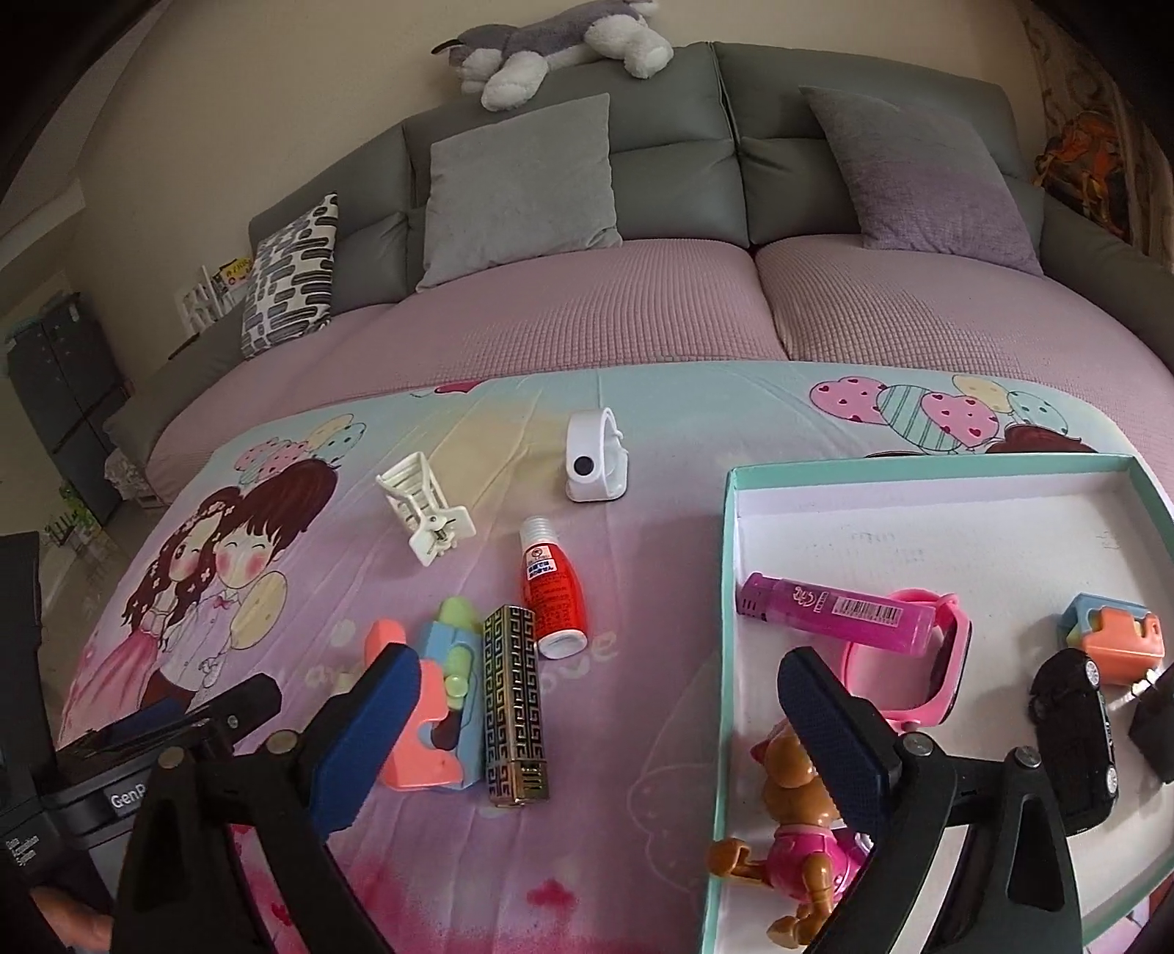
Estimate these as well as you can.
Based on the image, is the red glue bottle less than 12 mm across?
Answer:
No.
Toward the red glue bottle, does the orange toy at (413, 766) need to move up or down in the image?
Answer:
Up.
